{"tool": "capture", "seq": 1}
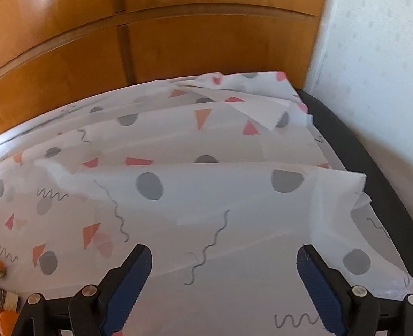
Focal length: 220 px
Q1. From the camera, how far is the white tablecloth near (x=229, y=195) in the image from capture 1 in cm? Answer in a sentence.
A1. I'd estimate 19.7 cm.

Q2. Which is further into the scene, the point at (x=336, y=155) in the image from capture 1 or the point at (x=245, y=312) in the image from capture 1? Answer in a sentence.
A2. That would be the point at (x=336, y=155) in the image from capture 1.

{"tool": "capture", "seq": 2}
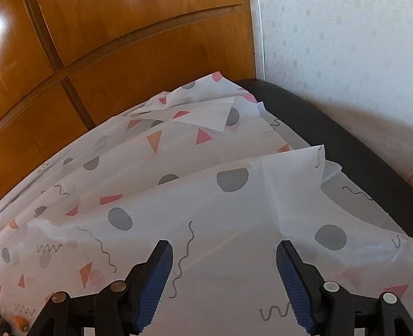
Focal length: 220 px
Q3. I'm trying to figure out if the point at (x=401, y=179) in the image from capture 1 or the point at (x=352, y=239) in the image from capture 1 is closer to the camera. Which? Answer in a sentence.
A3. It's the point at (x=352, y=239) in the image from capture 1.

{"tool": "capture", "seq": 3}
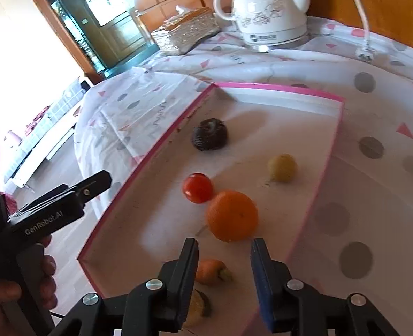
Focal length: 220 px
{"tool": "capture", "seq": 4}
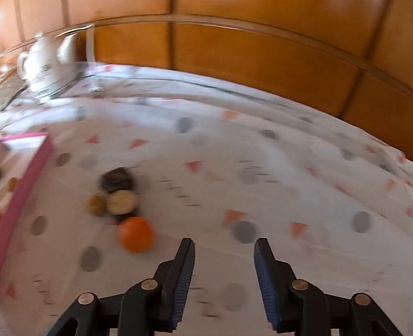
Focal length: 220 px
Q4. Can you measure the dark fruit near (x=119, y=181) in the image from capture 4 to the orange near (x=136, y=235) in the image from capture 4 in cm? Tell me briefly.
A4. Around 7.8 cm, point to point.

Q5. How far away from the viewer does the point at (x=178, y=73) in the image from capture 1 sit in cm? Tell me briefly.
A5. 36.8 cm from the camera.

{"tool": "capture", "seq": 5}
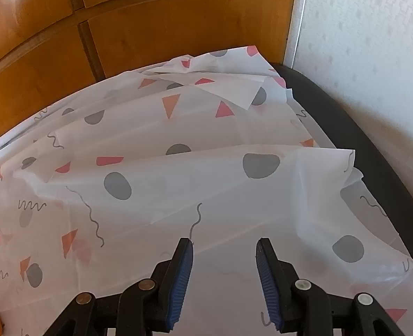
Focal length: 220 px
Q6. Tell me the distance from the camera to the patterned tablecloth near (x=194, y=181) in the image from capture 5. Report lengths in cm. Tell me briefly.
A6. 18.0 cm, roughly.

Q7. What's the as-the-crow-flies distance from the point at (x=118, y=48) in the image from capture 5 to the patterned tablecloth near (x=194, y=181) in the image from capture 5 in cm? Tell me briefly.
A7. Around 27.8 cm, point to point.

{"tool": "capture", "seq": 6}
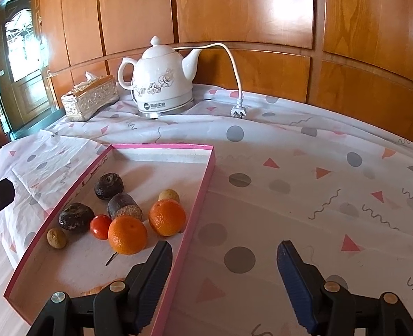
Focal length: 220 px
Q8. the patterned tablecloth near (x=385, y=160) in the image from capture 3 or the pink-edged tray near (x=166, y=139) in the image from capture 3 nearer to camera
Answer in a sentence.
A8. The patterned tablecloth is closer.

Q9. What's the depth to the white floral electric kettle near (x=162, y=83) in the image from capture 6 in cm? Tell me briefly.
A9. Around 44.4 cm.

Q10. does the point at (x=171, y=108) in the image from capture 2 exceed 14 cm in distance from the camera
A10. yes

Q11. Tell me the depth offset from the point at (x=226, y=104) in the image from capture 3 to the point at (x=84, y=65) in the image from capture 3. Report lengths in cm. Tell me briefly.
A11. Something like 167.5 cm.

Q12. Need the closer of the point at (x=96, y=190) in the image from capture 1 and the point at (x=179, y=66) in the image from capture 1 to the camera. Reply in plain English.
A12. Should be the point at (x=96, y=190) in the image from capture 1.

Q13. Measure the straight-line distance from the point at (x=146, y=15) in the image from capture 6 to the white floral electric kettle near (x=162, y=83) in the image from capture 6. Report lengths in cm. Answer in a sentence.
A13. It's about 30.8 cm.

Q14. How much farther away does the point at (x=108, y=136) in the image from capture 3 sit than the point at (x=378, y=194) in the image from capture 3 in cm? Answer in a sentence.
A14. It's 24.7 cm deeper.

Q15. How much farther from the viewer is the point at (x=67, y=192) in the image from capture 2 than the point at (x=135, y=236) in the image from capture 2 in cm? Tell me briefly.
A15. 5.5 cm behind.

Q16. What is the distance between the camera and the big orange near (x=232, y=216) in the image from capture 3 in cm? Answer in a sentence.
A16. I'd estimate 15.0 cm.

